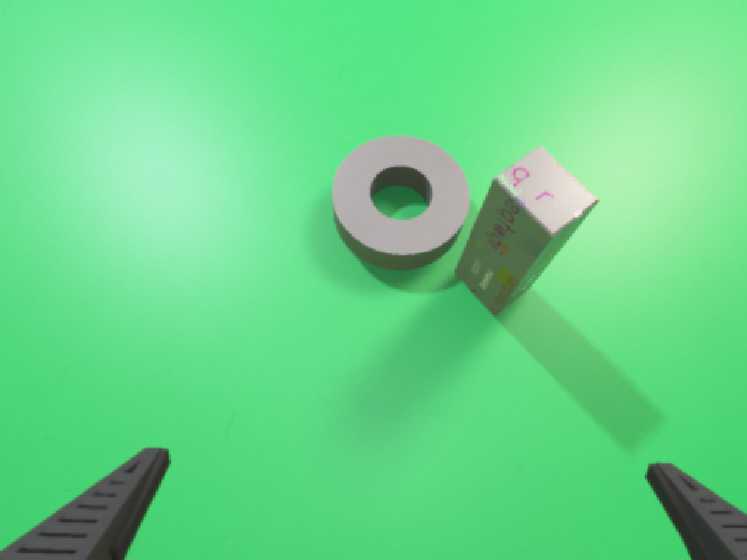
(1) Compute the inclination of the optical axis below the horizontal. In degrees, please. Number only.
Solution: 67
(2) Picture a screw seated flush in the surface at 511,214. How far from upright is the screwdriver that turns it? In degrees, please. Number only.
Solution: 90
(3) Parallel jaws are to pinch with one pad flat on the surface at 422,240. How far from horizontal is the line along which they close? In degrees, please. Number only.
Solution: 90
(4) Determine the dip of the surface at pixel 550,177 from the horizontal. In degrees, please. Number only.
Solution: 0
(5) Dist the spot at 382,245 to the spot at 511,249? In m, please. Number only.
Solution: 0.069
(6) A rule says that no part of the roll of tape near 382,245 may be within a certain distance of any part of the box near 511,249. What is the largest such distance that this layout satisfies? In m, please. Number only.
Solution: 0.011
